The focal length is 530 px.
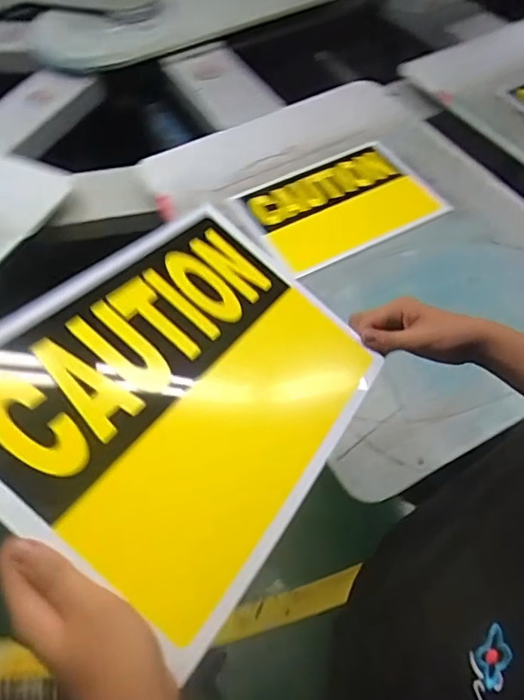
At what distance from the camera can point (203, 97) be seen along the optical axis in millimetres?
1312

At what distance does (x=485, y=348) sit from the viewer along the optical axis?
558 millimetres

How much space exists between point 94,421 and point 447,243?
0.760 meters

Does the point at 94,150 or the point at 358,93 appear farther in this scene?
the point at 94,150

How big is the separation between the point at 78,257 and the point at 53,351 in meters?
0.815

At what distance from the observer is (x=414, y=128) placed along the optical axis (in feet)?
3.919

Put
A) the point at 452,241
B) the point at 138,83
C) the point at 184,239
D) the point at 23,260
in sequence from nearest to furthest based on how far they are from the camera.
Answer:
the point at 184,239 → the point at 452,241 → the point at 23,260 → the point at 138,83

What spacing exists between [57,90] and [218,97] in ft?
1.314

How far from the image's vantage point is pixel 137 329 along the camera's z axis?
1.420ft

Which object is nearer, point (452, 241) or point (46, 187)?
point (452, 241)

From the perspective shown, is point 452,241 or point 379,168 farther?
point 379,168

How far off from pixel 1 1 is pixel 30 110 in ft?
2.236

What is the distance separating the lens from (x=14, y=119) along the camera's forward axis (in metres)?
1.277

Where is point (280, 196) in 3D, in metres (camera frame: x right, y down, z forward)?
(0.037, -0.303, 1.051)

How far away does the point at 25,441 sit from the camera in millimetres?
347

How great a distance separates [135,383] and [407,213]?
0.747 metres

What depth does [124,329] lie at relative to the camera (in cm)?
42.7

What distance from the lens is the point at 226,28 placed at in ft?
4.654

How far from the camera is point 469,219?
965mm

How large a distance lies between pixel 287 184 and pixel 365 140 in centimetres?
21.1

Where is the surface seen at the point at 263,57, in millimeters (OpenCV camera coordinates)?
(5, -814, 1477)

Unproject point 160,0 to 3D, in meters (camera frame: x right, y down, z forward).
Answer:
(-0.288, -0.990, 1.506)

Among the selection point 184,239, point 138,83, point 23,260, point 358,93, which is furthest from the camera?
point 138,83
